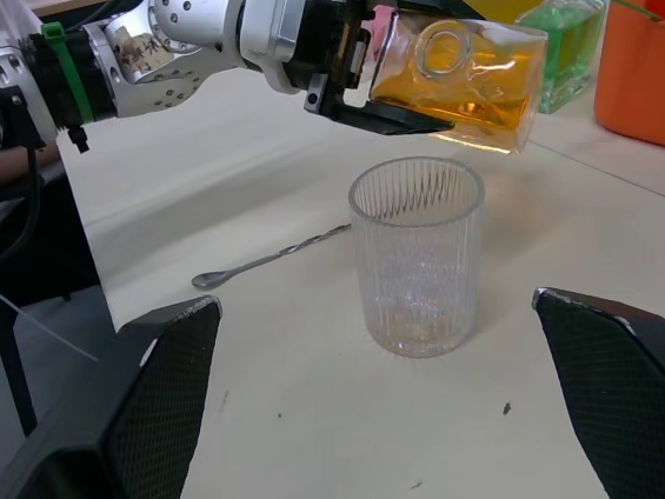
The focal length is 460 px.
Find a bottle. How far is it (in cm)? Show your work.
Pixel: (471, 73)
Endpoints: (380, 61), (539, 96)
Size in pixels = sqrt((539 - 380)**2 + (96 - 61)**2) = 163 px
Physical size ~ 9.1 cm
Distance from the camera = focal length * physical size / size in pixels = 460 * 9.1 / 163 = 25.7 cm
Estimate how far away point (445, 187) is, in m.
0.250
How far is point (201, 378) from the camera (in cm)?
9.2
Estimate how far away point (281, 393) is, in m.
0.261
